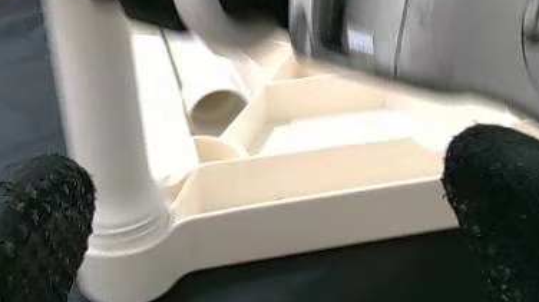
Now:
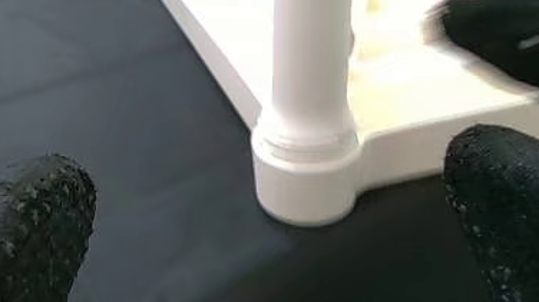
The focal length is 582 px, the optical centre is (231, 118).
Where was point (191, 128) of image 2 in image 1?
hidden
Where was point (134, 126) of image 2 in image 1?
hidden
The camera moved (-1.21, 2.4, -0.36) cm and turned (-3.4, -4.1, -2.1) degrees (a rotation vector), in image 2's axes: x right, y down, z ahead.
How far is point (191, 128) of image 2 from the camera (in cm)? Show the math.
In image 1: hidden, so can't triangulate
Estimated depth ≈ 37.3 cm
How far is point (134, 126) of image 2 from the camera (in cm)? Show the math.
In image 1: hidden, so can't triangulate
Estimated depth ≈ 37.9 cm
